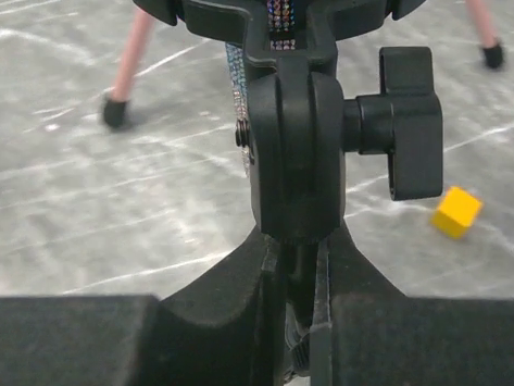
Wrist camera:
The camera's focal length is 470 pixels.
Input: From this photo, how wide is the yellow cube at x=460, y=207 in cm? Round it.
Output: 3
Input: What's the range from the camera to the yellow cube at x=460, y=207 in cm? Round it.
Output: 34
